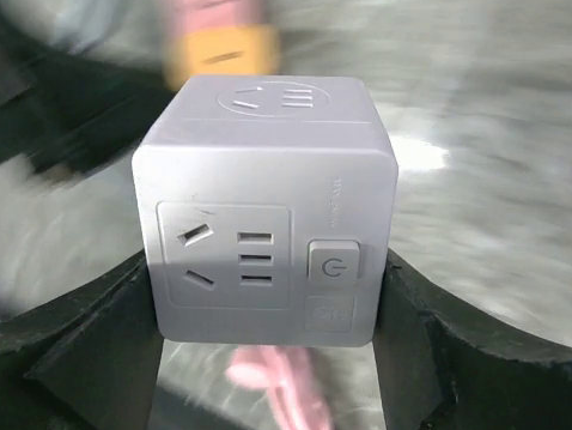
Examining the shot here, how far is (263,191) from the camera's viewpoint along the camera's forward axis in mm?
104

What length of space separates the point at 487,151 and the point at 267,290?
0.170 meters

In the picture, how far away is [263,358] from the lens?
0.355 m

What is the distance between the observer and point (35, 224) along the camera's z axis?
508mm

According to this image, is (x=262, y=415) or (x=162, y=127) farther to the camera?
(x=262, y=415)

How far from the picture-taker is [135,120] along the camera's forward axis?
0.255m

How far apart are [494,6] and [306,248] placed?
172 mm

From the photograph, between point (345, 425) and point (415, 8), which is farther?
point (345, 425)

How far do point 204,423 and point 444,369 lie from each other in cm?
45.3

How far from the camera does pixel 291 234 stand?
0.110m

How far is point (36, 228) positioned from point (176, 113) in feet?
1.522

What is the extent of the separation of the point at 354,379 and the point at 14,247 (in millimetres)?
431

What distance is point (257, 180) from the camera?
103 millimetres

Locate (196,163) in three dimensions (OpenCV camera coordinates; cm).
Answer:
(-1.9, -1.1, 10.1)

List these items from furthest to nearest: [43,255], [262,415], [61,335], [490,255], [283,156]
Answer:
[43,255] → [262,415] → [490,255] → [283,156] → [61,335]

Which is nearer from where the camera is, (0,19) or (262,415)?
(0,19)

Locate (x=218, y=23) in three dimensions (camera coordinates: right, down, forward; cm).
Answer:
(-3.7, -10.4, 25.1)

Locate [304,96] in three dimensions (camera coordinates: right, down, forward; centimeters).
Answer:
(0.5, -3.3, 13.1)

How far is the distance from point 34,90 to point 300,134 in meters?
0.182

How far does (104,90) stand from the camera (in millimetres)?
245

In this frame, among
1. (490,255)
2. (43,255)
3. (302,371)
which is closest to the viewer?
(490,255)

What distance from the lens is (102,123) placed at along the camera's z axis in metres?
0.248

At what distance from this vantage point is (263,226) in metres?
0.108
